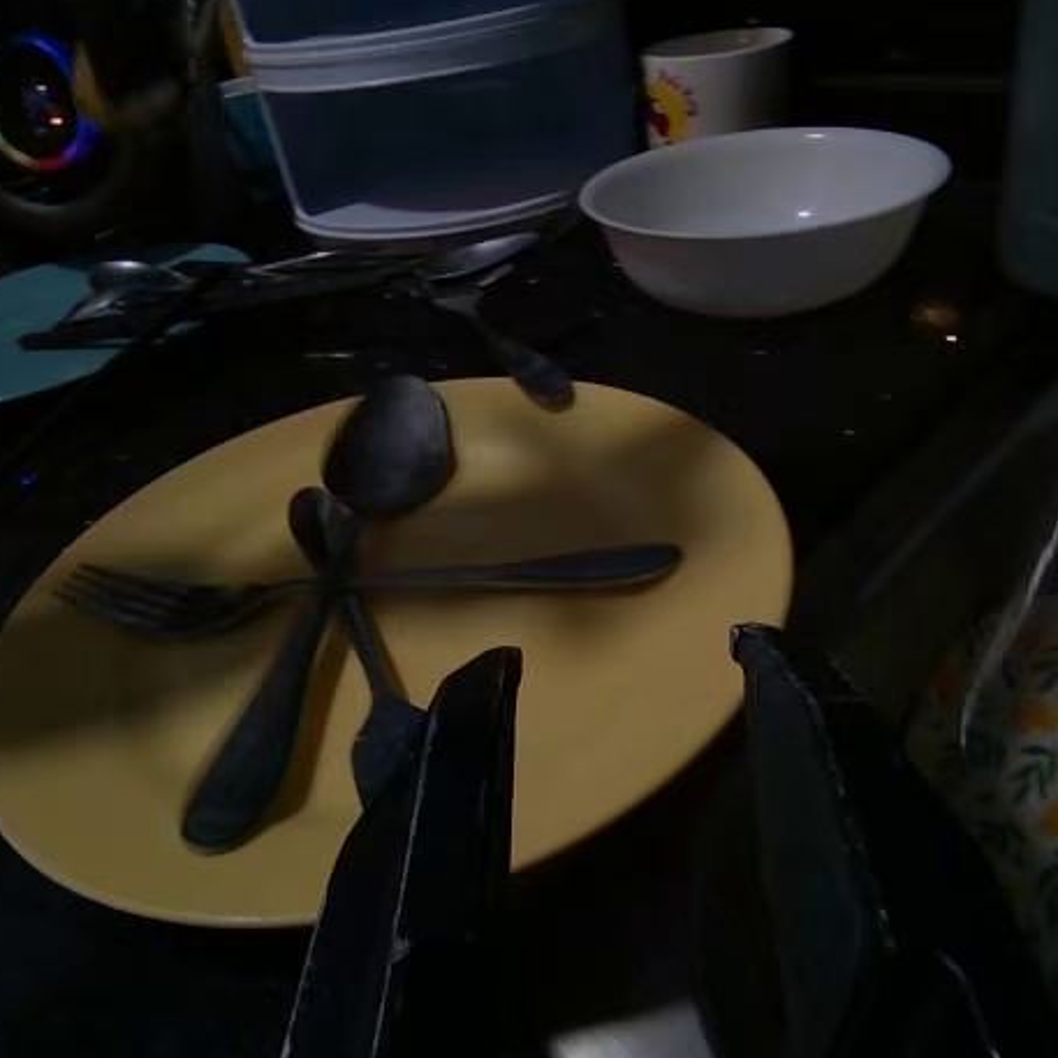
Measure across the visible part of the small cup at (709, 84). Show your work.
Physical size ≈ 7.6 cm
Edges: (648, 95), (787, 72)
Size in pixels = √((787 − 648)² + (95 − 72)²) = 141 px
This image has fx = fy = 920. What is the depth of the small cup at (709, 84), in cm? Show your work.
Depth = focal length × physical size / size in pixels = 920 × 7.6 / 141 = 49.6 cm
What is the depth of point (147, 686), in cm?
24.6
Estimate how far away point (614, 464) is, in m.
0.288
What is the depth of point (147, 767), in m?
0.220
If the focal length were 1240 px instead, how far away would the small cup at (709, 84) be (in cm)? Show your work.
Depth = focal length × physical size / size in pixels = 1240 × 7.6 / 141 = 66.8 cm
